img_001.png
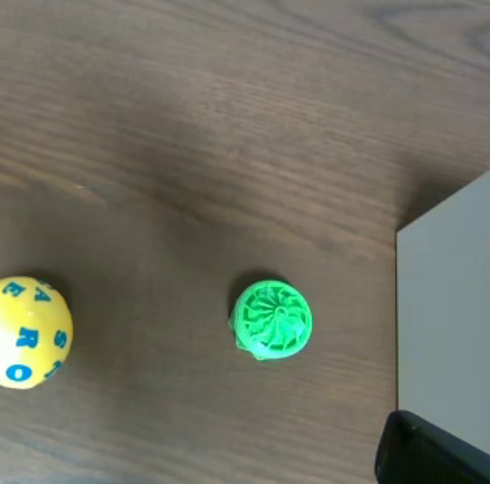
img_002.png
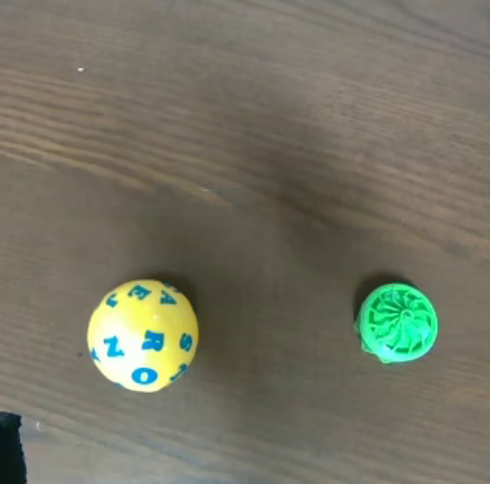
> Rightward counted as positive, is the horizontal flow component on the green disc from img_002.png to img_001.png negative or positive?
Negative.
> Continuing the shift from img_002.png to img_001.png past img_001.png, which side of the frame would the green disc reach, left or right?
Left.
